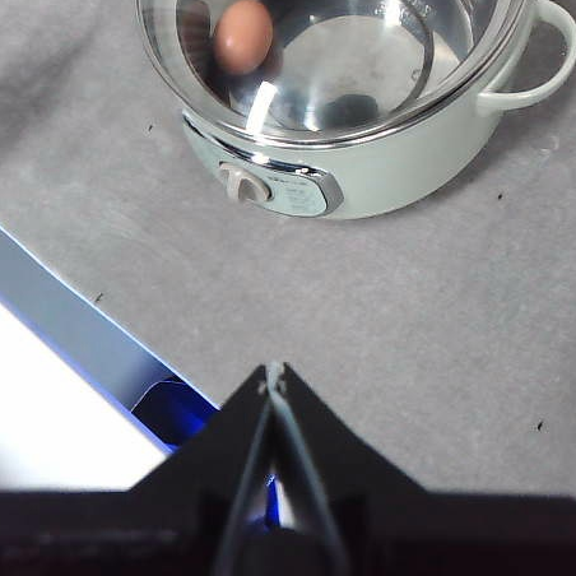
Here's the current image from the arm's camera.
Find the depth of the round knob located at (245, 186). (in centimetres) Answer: 38.2cm.
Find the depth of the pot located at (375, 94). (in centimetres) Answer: 43.3cm.
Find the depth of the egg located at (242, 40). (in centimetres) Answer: 42.9cm.
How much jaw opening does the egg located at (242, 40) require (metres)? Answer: 0.042m.
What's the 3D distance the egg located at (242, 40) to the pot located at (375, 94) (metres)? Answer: 0.107m.
